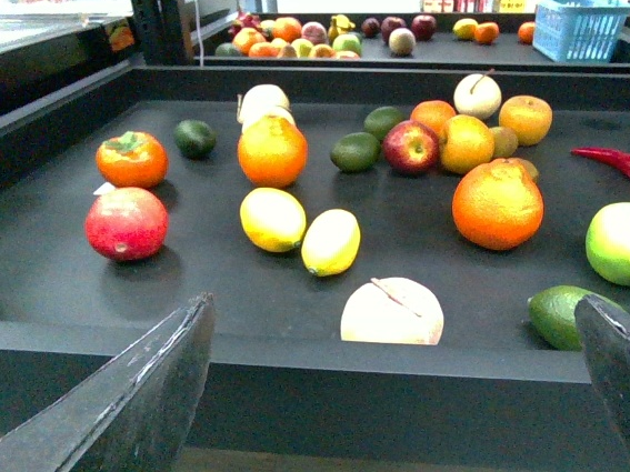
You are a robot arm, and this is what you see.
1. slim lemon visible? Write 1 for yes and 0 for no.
1
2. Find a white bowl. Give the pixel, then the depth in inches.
white bowl not visible
